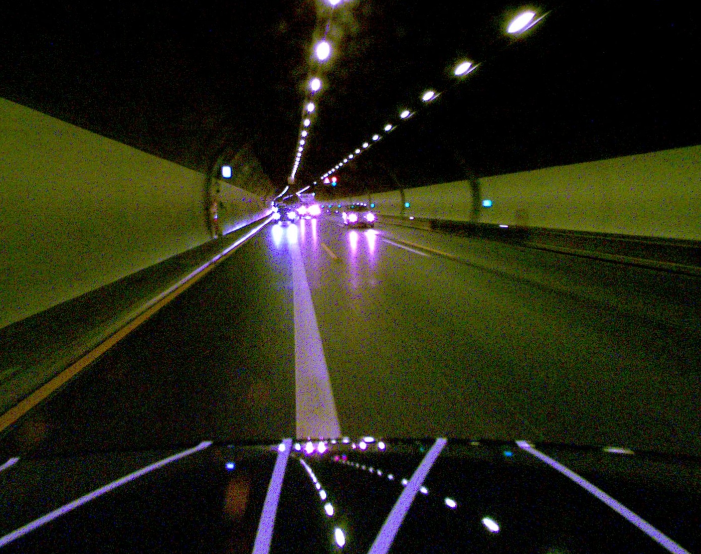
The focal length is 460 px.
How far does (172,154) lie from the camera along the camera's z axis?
13226mm

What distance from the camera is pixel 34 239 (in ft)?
20.9

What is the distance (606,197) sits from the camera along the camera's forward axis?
20.0m

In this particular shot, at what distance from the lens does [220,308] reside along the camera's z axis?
7556 millimetres

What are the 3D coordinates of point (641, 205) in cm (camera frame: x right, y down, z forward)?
(1049, -277, 1829)

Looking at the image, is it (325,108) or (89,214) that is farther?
(325,108)

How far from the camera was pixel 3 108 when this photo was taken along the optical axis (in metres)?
5.20

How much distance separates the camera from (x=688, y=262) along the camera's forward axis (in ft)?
31.5

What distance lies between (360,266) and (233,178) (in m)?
18.6

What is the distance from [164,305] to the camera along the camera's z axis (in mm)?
7704

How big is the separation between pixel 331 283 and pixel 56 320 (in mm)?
5127

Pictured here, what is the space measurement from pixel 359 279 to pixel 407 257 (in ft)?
12.5

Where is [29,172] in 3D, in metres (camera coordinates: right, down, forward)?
(-4.84, -1.53, 6.11)

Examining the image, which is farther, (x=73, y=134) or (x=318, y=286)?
(x=318, y=286)

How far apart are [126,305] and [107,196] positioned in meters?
3.14

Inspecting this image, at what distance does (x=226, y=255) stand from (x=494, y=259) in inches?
339

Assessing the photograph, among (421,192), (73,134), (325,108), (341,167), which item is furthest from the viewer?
(341,167)

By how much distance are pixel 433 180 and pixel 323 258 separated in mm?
29013

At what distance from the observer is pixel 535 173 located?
24.8 meters

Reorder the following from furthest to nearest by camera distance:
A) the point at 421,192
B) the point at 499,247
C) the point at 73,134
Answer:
the point at 421,192 → the point at 499,247 → the point at 73,134

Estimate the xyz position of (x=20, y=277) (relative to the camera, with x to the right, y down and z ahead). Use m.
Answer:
(-4.67, 0.04, 5.90)

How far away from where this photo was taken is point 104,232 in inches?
351
